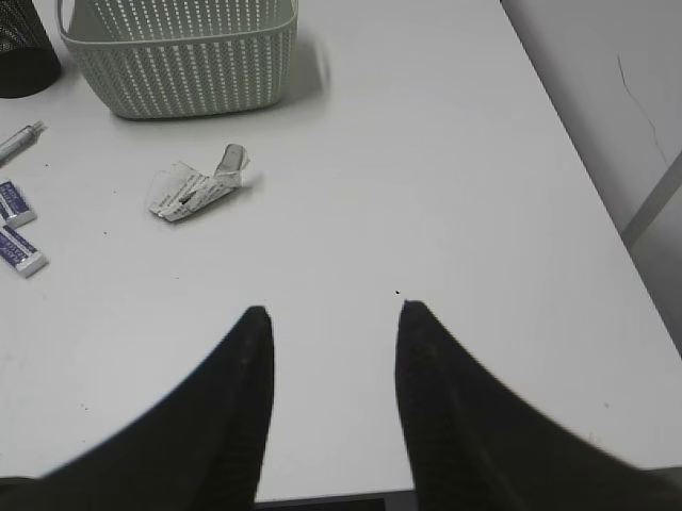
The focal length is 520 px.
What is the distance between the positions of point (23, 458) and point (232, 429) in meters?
0.32

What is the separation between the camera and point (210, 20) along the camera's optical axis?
57.5 centimetres

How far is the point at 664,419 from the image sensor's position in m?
0.34

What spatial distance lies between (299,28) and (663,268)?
17.85 inches

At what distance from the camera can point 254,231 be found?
42.6cm

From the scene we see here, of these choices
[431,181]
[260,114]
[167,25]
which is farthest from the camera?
[167,25]

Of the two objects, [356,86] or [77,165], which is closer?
[77,165]

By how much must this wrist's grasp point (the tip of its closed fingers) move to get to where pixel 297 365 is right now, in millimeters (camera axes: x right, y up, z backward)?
(-29, -62, -234)

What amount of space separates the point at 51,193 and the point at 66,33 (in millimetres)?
140

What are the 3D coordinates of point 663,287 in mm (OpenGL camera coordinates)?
(257, -41, -424)

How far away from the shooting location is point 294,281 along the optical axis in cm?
39.6

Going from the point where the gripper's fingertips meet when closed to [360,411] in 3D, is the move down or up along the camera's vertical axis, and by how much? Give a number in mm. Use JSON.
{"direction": "down", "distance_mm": 87}

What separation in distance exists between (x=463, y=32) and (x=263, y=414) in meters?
0.60

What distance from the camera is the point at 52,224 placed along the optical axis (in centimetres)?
42.7

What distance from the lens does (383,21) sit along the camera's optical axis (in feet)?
2.06

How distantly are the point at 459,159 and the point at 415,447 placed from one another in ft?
1.33

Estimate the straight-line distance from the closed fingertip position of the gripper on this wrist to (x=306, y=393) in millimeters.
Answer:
236

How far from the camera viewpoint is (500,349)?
1.196ft

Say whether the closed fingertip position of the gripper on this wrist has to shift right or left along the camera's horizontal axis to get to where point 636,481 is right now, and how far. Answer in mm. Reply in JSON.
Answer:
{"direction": "right", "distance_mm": 34}

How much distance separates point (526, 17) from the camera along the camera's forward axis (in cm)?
64.0

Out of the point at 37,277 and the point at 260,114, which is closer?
the point at 37,277

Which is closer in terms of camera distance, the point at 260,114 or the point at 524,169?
the point at 524,169

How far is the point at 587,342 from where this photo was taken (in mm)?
369

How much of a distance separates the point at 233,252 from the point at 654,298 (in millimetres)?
340

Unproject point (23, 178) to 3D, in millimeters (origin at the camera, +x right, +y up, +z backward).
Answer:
(-277, 51, -458)

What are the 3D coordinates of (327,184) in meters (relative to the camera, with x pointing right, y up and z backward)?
(-0.014, 0.046, -0.459)

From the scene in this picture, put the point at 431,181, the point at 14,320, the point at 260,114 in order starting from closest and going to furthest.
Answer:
the point at 14,320 → the point at 431,181 → the point at 260,114
